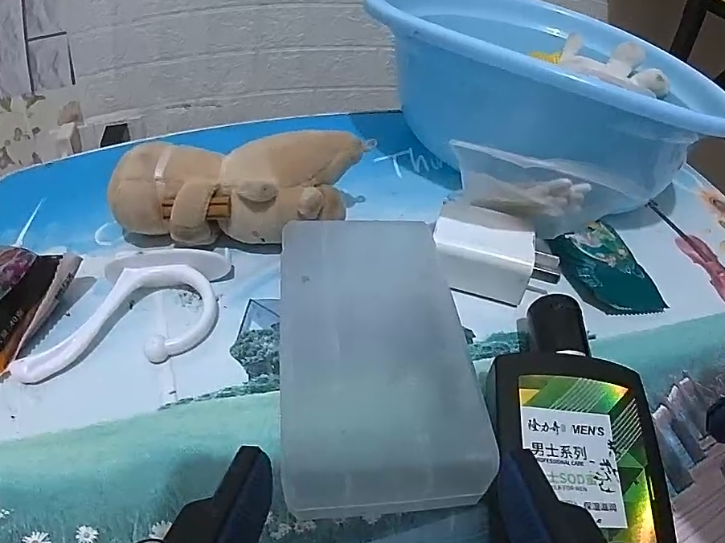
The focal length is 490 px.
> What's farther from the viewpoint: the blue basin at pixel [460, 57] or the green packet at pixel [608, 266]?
The green packet.
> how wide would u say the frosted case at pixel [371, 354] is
0.058 metres.
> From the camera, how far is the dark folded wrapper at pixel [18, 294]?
0.158 metres.
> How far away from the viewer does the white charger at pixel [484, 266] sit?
0.202 metres.
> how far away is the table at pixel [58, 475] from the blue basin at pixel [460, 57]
0.239 metres.
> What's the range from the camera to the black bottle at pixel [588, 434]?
0.146 metres.
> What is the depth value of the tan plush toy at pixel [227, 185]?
0.192 metres.
